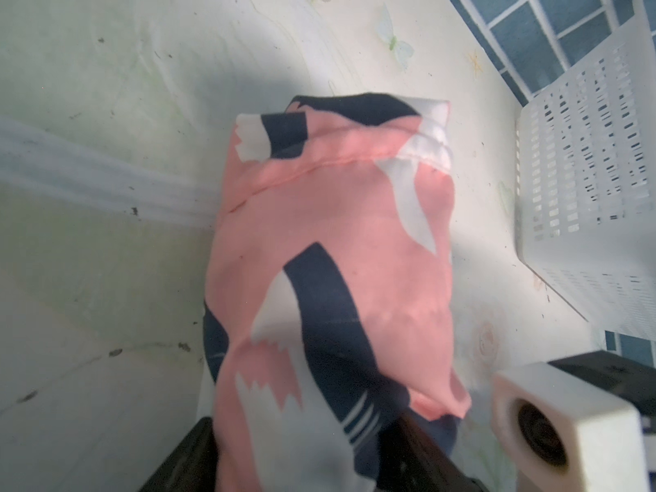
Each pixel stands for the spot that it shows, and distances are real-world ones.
the spot at (451,71)–the spot at (255,162) distance ... 26.3 centimeters.
farther object (the spot at (168,161) | the spot at (347,256)) ... The spot at (168,161).
more remote of the spot at (39,23) and the spot at (509,134) ... The spot at (509,134).
